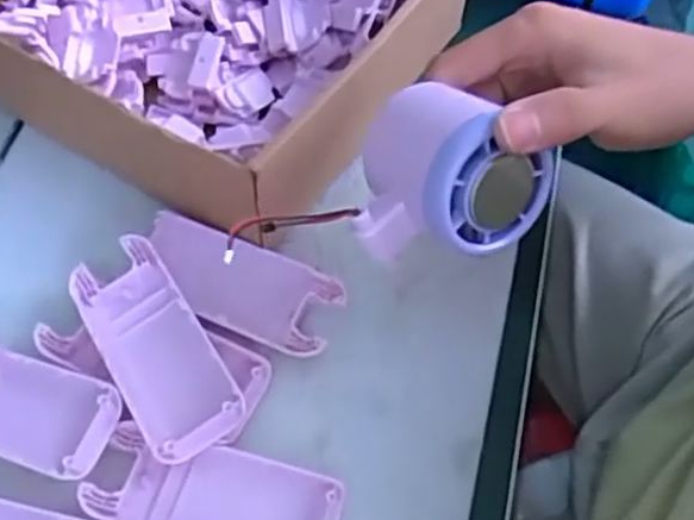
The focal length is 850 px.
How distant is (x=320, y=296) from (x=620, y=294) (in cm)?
27.2

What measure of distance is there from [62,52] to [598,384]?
0.396 m

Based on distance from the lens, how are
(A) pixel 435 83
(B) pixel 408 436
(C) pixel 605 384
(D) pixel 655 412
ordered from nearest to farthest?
1. (A) pixel 435 83
2. (B) pixel 408 436
3. (D) pixel 655 412
4. (C) pixel 605 384

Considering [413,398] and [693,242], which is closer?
[413,398]

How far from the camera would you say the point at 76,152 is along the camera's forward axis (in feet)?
1.519

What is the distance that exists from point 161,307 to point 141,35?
15.9 cm

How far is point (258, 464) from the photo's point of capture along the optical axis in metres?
0.362

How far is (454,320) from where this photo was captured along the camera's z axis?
1.328 ft

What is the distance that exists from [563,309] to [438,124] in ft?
0.956

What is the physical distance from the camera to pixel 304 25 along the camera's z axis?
1.485 feet

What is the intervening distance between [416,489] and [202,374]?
105mm

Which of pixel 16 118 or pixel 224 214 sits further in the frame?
pixel 16 118

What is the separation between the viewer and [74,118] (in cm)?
43.0

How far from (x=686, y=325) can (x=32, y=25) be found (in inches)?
17.22

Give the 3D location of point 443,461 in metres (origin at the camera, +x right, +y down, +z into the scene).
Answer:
(0.043, 0.089, 0.377)

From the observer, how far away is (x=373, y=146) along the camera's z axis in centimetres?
33.5

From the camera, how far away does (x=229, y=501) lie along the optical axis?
0.355 m

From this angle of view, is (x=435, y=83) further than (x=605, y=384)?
No

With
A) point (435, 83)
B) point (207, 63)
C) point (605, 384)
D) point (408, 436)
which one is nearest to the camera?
point (435, 83)

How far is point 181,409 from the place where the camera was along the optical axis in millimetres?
355

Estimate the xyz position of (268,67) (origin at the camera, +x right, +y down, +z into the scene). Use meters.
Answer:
(-0.043, -0.106, 0.467)

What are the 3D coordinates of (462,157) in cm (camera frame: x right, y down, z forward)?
(4.1, -3.6, 29.9)

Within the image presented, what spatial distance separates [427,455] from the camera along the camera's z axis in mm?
379
